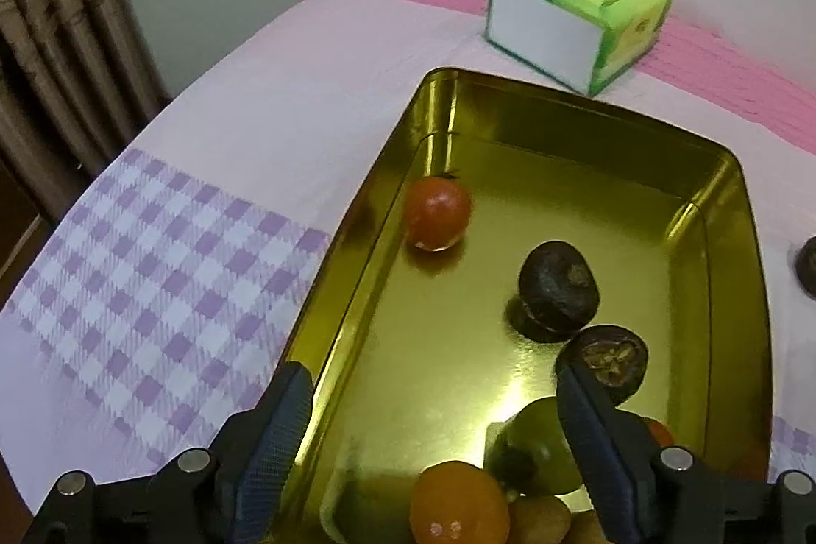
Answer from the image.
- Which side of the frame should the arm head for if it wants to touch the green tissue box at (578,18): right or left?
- Right
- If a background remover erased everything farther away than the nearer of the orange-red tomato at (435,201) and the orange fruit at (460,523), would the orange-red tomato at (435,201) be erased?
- Yes
